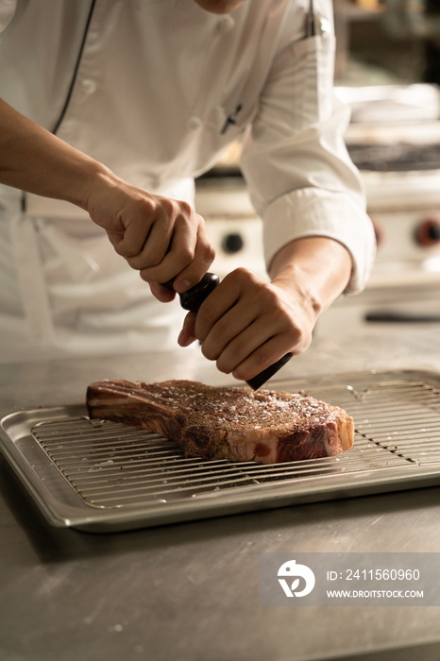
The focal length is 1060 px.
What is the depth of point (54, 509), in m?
0.944
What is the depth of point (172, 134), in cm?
142.8
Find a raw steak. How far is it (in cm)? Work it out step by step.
Location: (227, 419)
Edges: (87, 398), (351, 438)
Size in the image = √((351 - 87)² + (438 - 398)²) = 267 px
Real size ≈ 28.0 cm
Distance from the camera = focal length · real size / size in the image = 1060 · 28.0 / 267 = 111.2 cm
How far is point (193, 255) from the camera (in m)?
1.092
